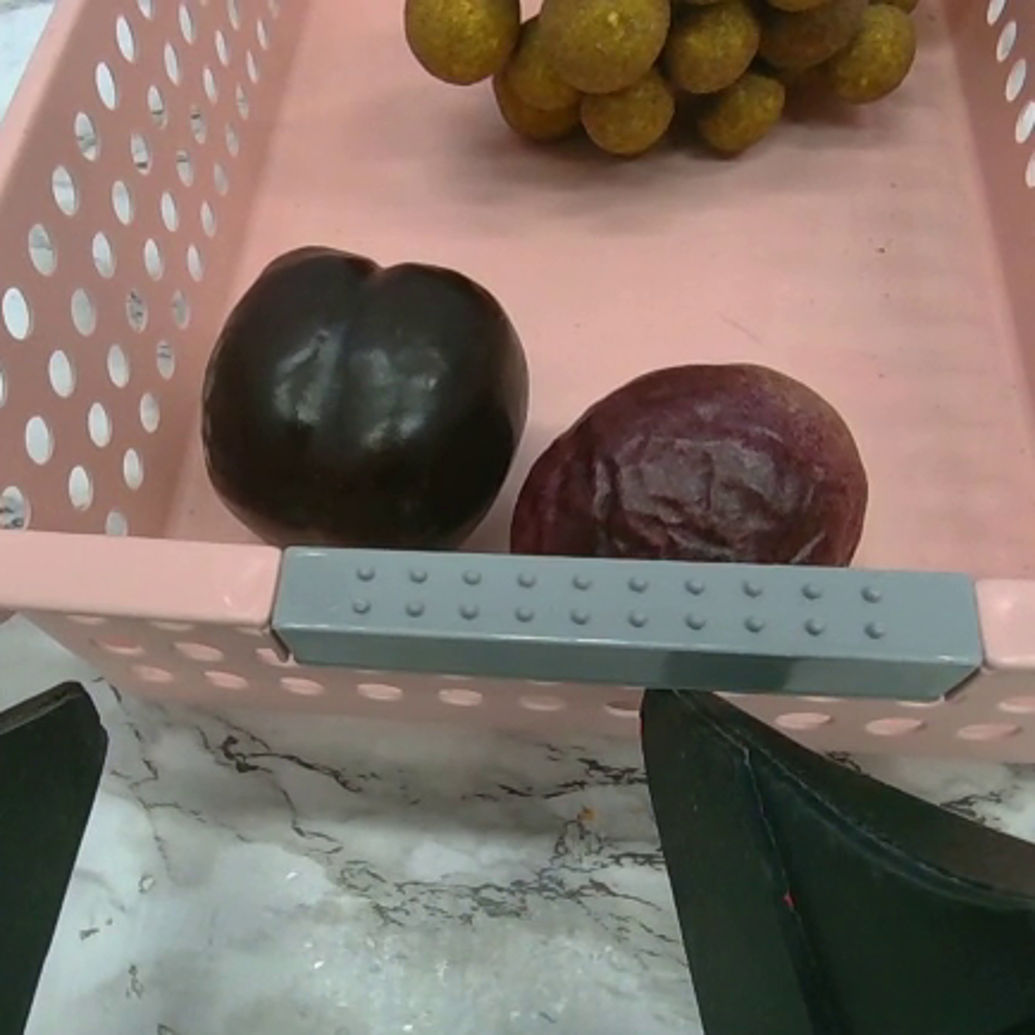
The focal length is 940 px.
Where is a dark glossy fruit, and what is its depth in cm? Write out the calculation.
Position in the image: (366, 382)
Edge pixels: (203, 391), (525, 405)
Size in the image = √((525 − 203)² + (405 − 391)²) = 322 px
Real size ≈ 5.9 cm
Distance from the camera = focal length × real size ÷ size in the image = 940 × 5.9 ÷ 322 = 17.2 cm
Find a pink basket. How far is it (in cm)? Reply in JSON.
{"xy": [943, 256], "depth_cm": 23.0}
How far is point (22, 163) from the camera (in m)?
0.16
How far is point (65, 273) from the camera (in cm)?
17.0
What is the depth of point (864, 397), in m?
0.21
